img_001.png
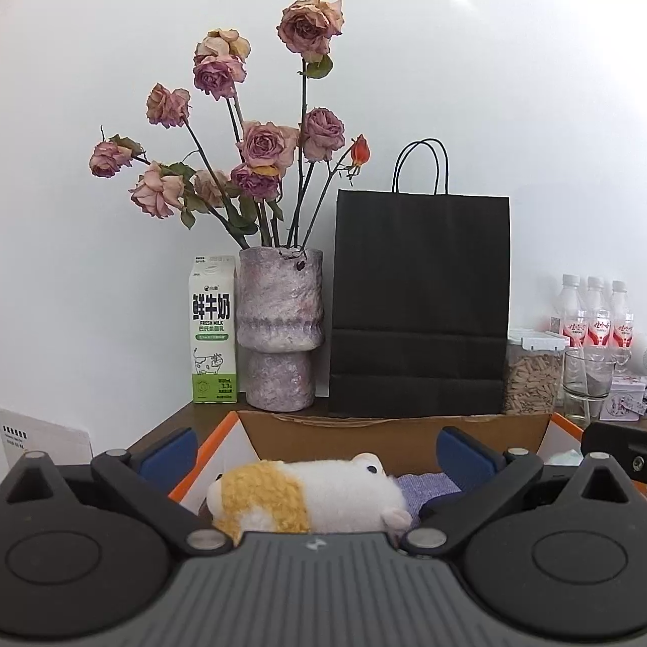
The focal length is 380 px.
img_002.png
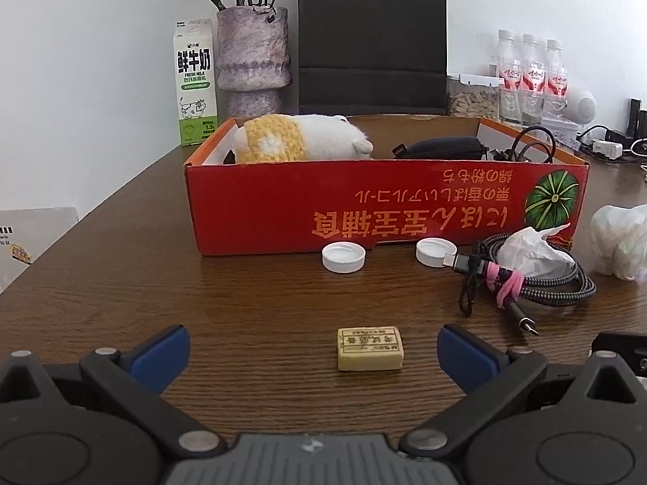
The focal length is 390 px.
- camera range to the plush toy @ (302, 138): 32.3 cm
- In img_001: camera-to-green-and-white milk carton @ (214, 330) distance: 56.7 cm
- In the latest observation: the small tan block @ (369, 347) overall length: 3.2 cm
